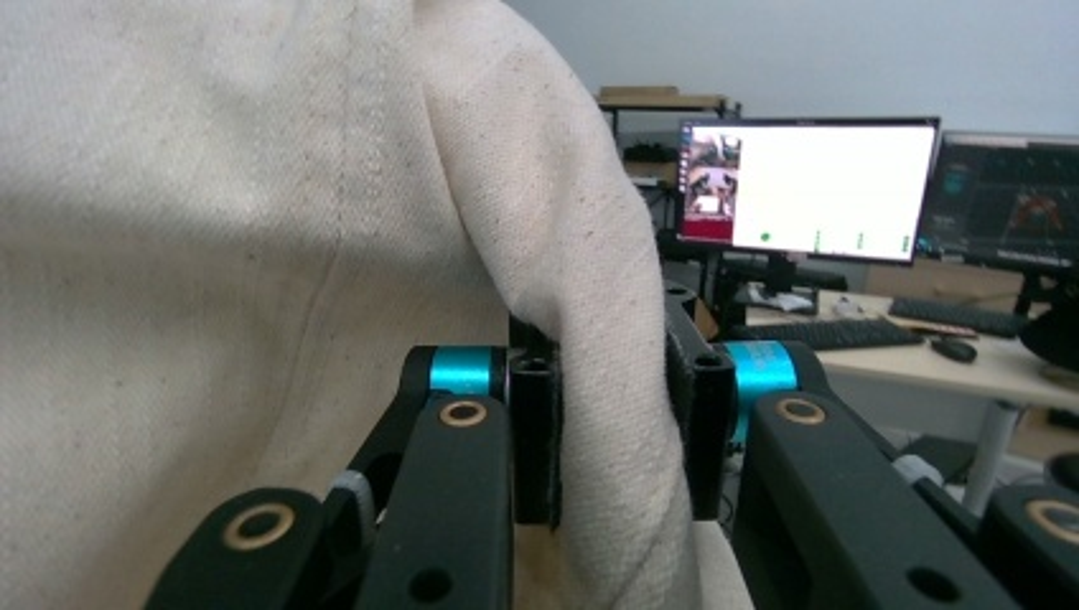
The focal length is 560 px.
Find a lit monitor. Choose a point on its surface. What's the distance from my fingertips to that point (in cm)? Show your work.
Where the fingertips would meet: at (582, 336), depth ~ 11.2 cm
Lit monitor: at (815, 191), depth ~ 143.2 cm
Ahead = object depth - fingertip depth = 143.2 - 11.2 = 132.0 cm
Right of the fingertips ~ 71.0 cm
Down from the fingertips ~ -29.9 cm
Distance = sqrt(ahead**2 + right**2 + down**2) = sqrt(132.0**2 + 71.0**2 + (-29.9)**2) = 152.8 cm
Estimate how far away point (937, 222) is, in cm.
141.5
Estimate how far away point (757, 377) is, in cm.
8.5
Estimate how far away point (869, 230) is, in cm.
140.4
